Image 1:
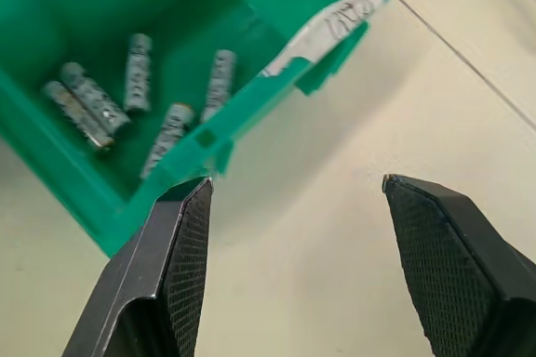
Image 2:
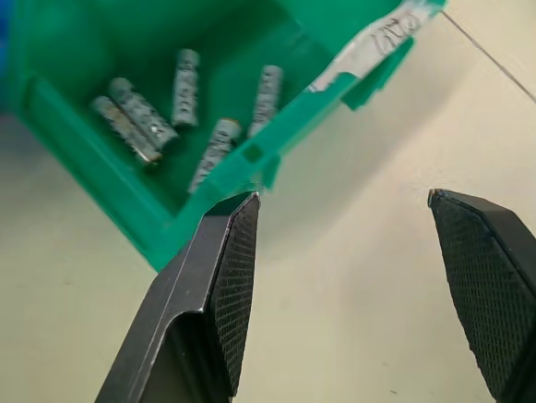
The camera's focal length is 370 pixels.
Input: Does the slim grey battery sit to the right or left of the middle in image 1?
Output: Left
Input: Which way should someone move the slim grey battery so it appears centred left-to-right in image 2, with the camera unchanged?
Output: Right
